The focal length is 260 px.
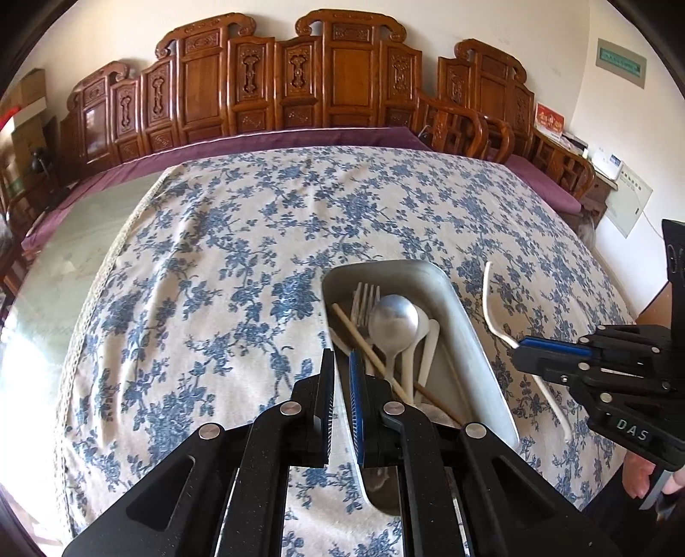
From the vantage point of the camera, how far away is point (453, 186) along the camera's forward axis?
49.0 cm

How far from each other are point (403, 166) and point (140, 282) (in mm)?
551

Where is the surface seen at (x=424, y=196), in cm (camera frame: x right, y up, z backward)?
(15.2, 17.6, -44.6)

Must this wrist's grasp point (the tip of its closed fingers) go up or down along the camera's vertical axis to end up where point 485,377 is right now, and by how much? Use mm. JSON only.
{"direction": "down", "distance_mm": 35}

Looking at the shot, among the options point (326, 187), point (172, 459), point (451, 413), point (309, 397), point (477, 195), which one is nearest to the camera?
point (172, 459)

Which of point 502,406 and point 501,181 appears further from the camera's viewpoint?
point 501,181

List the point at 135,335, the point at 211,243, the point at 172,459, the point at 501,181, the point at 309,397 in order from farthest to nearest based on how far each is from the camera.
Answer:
the point at 501,181 → the point at 211,243 → the point at 135,335 → the point at 309,397 → the point at 172,459

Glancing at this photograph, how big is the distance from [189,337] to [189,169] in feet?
1.52

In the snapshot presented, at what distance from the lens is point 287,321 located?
0.26 metres

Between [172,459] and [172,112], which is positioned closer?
[172,459]

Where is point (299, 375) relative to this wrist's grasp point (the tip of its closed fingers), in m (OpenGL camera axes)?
(-0.038, -0.041, -0.096)

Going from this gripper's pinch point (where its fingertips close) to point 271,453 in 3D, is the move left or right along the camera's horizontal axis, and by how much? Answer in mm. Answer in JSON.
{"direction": "left", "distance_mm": 19}

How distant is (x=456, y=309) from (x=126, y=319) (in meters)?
0.37

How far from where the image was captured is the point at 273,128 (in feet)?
3.36

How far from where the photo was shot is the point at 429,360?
233mm

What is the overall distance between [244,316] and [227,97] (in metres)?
1.19

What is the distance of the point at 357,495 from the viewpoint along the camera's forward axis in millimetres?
160

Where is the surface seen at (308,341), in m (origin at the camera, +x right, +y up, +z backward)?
(-0.033, -0.048, -0.249)

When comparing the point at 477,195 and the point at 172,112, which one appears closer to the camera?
the point at 477,195

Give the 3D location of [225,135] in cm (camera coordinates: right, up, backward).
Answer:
(-54.8, 73.4, -99.5)

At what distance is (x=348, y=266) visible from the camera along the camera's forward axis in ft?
0.80

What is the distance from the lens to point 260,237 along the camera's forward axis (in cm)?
33.9

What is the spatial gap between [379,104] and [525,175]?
29.60 inches

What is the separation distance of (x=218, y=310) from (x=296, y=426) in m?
0.22

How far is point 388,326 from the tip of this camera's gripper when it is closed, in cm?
9.8

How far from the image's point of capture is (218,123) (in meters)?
0.95

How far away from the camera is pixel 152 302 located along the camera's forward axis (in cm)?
25.6
